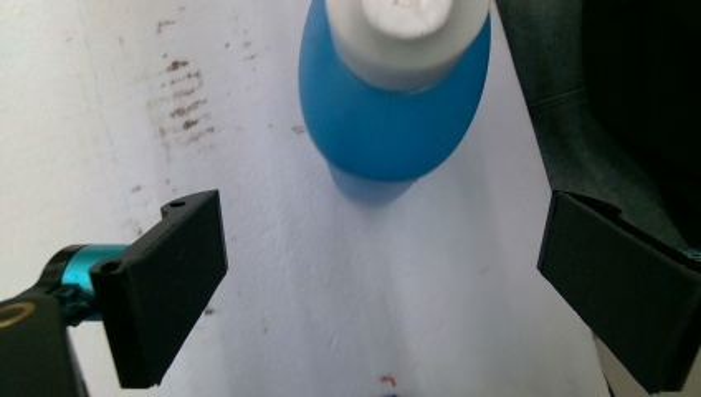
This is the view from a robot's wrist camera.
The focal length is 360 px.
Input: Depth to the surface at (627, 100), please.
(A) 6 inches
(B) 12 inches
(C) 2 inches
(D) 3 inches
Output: B
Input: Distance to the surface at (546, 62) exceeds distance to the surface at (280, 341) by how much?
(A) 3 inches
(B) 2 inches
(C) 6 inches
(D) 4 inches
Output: D
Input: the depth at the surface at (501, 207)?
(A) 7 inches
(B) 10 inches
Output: B
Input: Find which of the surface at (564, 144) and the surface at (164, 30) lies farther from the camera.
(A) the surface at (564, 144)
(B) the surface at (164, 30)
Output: A
